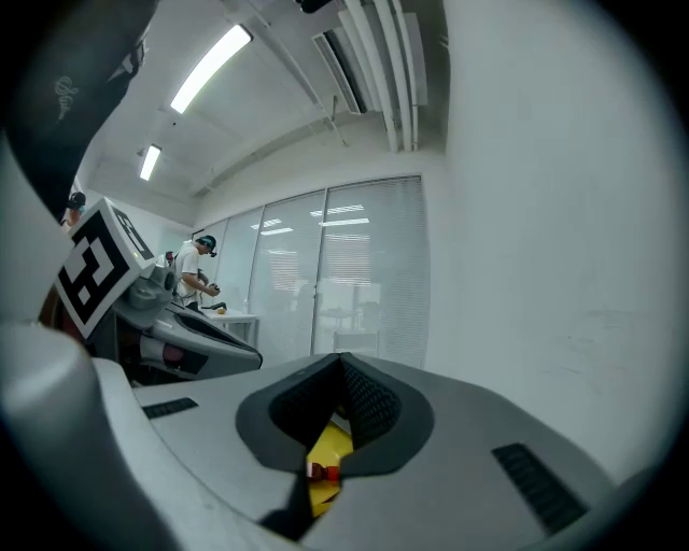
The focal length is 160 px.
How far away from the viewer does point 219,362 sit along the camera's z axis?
95mm

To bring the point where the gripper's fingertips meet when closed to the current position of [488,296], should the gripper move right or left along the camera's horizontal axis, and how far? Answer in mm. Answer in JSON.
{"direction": "right", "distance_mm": 775}

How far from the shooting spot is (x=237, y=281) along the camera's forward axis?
2.216 metres

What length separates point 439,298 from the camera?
122.4 centimetres

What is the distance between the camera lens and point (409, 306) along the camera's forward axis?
1.345 metres

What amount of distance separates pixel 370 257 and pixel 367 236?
0.227 metres

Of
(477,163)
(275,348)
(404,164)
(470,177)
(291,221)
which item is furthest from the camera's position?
(291,221)

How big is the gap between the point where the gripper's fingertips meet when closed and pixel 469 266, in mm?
1251

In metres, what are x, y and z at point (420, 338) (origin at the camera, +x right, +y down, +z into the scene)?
(0.651, 0.558, 1.267)

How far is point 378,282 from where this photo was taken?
1479 millimetres

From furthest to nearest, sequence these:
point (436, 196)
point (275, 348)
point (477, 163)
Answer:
point (275, 348), point (436, 196), point (477, 163)

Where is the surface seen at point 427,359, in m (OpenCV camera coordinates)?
(0.702, 0.729, 1.186)

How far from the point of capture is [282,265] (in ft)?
6.311

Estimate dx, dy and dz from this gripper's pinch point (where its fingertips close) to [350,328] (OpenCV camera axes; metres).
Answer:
(0.064, 0.475, 1.396)

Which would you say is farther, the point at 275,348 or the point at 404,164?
the point at 275,348

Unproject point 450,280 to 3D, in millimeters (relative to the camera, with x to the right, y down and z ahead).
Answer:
(878, 57, 1207)

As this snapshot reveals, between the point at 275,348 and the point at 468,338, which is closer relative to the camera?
the point at 468,338

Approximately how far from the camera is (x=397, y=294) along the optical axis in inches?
55.07

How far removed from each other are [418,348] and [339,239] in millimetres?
1292

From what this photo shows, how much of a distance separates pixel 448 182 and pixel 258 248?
2450 millimetres

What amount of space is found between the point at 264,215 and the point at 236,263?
871 millimetres

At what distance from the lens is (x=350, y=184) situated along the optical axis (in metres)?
1.757

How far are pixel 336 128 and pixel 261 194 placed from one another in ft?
5.048

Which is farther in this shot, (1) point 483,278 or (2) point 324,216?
(2) point 324,216

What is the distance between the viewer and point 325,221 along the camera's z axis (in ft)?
5.900

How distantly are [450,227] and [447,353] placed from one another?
3.527 feet

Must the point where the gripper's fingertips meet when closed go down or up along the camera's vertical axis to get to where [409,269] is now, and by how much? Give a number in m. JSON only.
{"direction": "up", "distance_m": 0.088}
